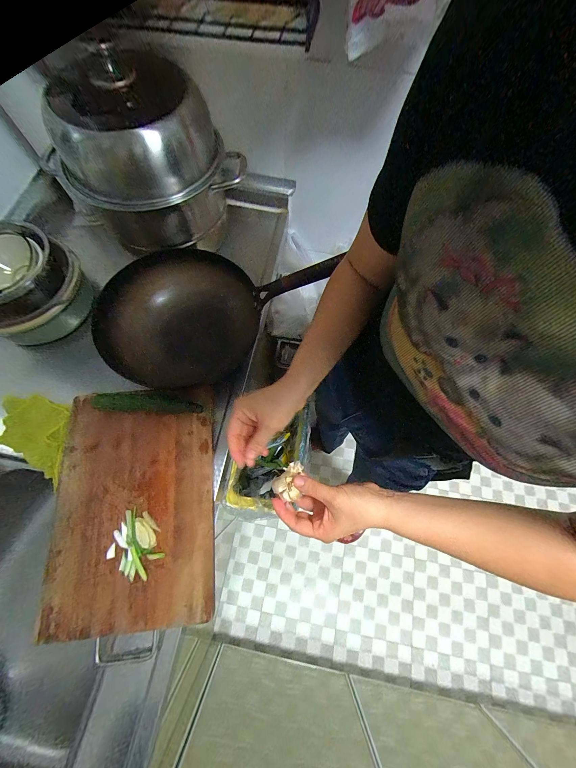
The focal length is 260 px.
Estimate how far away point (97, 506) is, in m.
0.435
